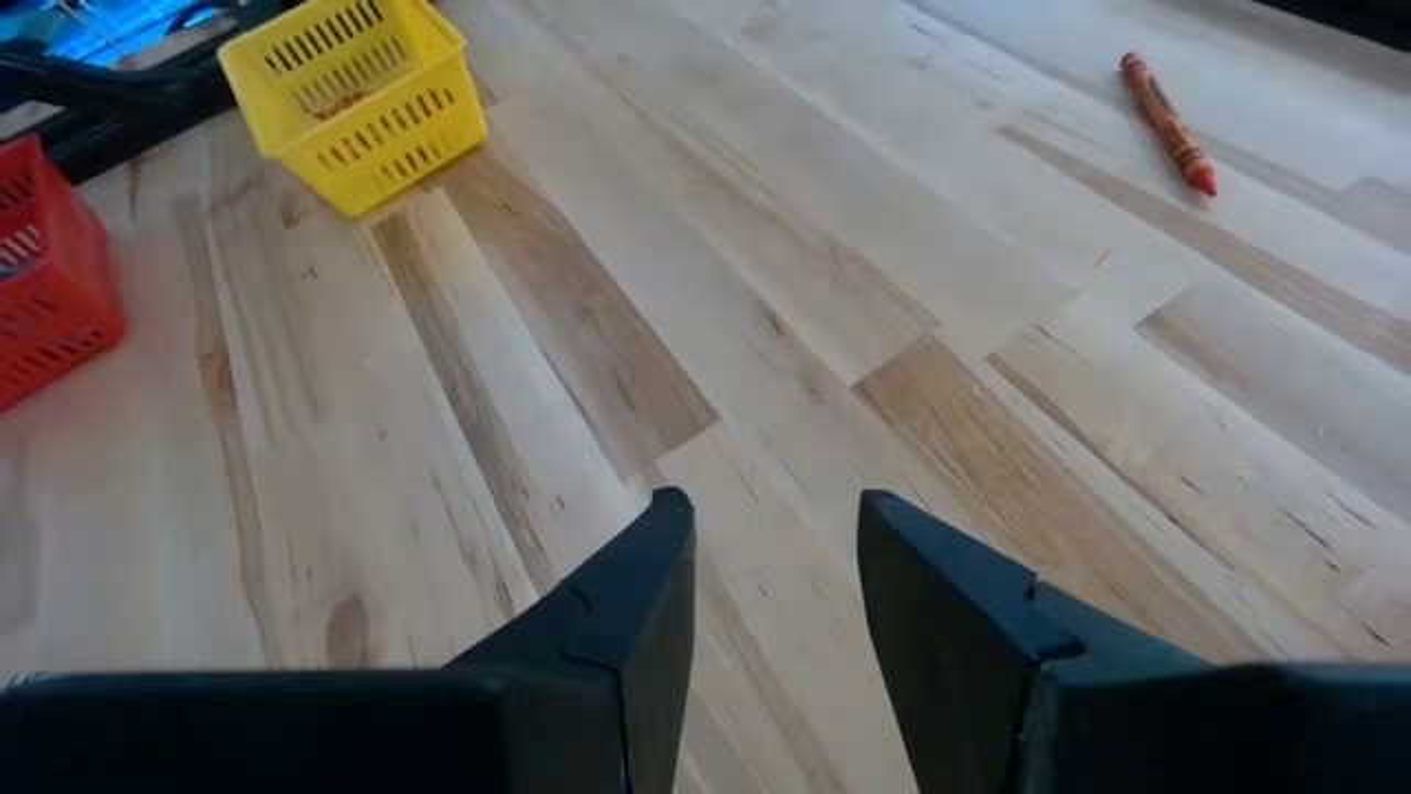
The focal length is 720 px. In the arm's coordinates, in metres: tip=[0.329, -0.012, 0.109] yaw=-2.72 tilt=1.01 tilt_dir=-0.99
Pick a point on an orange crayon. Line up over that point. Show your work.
Orange crayon: pixel (1198, 168)
Spot straight below the gripper: (862, 703)
Gap right in the image ~ 0.152 m
Gap up in the image ~ 0.185 m
Image right, in the arm's axes = (cos(yaw), sin(yaw)) = (cos(-2.72), sin(-2.72)) = (-0.912, -0.409)
Image up, in the arm's axes = (-sin(yaw), cos(yaw)) = (0.409, -0.912)
Move = gap right * image right + gap up * image up = 0.152 * (-0.912, -0.409) + 0.185 * (0.409, -0.912) = (-0.063, -0.231) m
Target = tip + move = (0.329, -0.012) + (-0.063, -0.231) = (0.266, -0.243) m
Length of the move = sqrt((-0.063)**2 + (-0.231)**2) = 0.239 m
Already lined up (within 0.02 m)? 0.239 >= 0.02, so no
